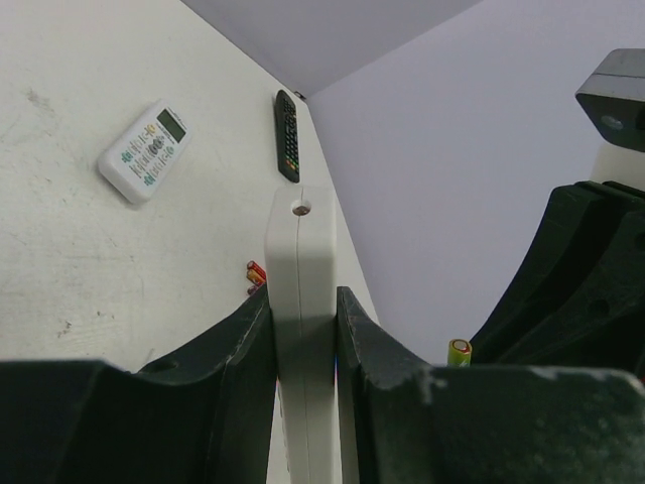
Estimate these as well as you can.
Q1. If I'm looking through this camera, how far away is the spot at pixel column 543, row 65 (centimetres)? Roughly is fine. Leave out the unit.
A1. 74

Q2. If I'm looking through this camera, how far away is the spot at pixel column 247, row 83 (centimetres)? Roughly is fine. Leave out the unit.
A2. 65

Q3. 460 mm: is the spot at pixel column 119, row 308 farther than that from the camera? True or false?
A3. False

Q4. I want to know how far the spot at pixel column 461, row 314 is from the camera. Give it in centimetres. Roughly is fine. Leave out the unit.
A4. 77

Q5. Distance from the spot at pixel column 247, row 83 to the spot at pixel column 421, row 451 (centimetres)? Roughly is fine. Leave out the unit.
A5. 69

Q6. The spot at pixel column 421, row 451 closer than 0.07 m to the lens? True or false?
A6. True

